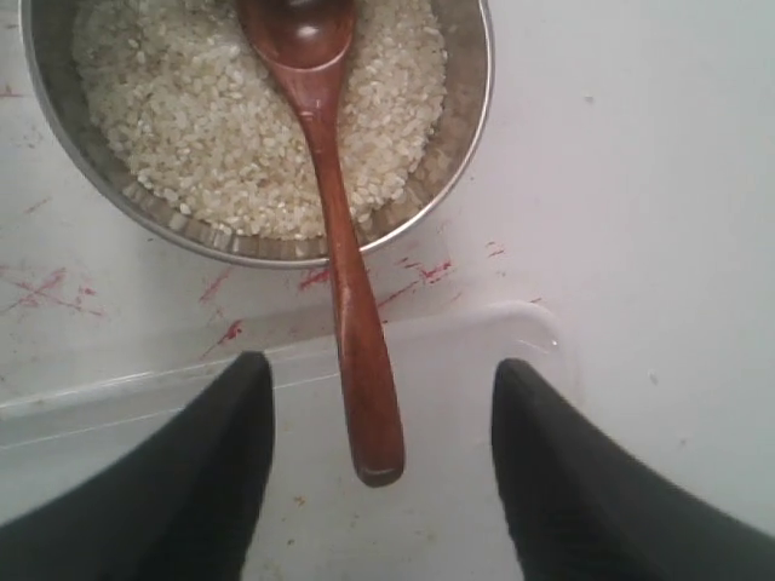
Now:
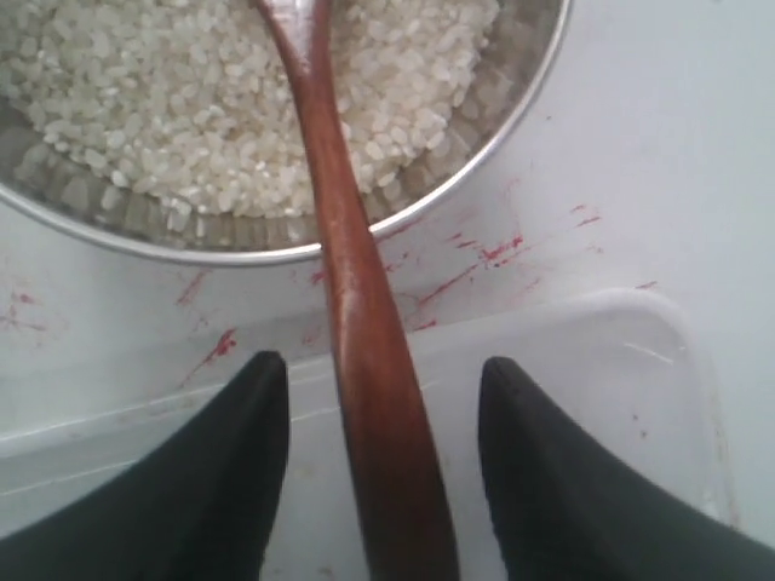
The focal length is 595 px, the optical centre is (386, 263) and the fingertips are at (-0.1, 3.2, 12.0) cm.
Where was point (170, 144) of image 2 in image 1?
[221, 187]
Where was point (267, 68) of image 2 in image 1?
[290, 141]
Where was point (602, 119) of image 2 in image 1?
[510, 181]
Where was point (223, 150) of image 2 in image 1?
[257, 193]
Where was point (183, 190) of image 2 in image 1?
[228, 219]
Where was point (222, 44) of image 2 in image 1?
[262, 124]
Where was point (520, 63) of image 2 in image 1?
[454, 147]
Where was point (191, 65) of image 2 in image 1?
[240, 137]
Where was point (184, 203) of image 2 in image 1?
[228, 227]
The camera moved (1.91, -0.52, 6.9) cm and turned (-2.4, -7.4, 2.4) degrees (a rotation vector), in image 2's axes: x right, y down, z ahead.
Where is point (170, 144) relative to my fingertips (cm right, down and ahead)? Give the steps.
Same point in image 1: (221, 187)
Lens distortion: small
With the camera's turn undone = (221, 187) rotated by (2.4, 7.4, -2.4) degrees = (297, 169)
Shift in x = 297 − 170 = 127 px
Pixels from centre = 297 − 386 = -89 px
Depth = (focal length × move right − pixels from centre × move ahead) / shift = (595 × 1.91 − (-89) × 6.9) / 127 = (1136.45 − (-614.1)) / 127 = 1750.55 / 127 = 13.8 cm
Right of the camera = (x − centre x) × depth / focal length = (170 − 386) × 13.8 / 595 = -5.0 cm
Down from the camera = (y − centre y) × depth / focal length = (144 − 263) × 13.8 / 595 = -2.8 cm
Offset = (right, down, depth) − fingertips = (-5.0, -2.8, 13.8) − (-0.1, 3.2, 12.0) = (-4.9, -6.0, 1.8) cm
If I closed now, would that point be between the fingertips? no
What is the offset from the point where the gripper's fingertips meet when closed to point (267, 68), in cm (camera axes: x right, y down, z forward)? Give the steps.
Same point in image 1: (290, 141)
Lens distortion: small
With the camera's turn undone = (290, 141) rotated by (2.4, 7.4, -2.4) degrees = (362, 119)
Shift in x = 362 − 267 = 95 px
Pixels from centre = 362 − 386 = -24 px
Depth = (focal length × move right − pixels from centre × move ahead) / shift = (595 × 1.91 − (-24) × 6.9) / 95 = (1136.45 − (-165.6)) / 95 = 1302.05 / 95 = 13.7 cm
Right of the camera = (x − centre x) × depth / focal length = (267 − 386) × 13.7 / 595 = -2.7 cm
Down from the camera = (y − centre y) × depth / focal length = (68 − 263) × 13.7 / 595 = -4.5 cm
Offset = (right, down, depth) − fingertips = (-2.7, -4.5, 13.7) − (-0.1, 3.2, 12.0) = (-2.6, -7.7, 1.7) cm
If I closed now, would that point be between the fingertips? no
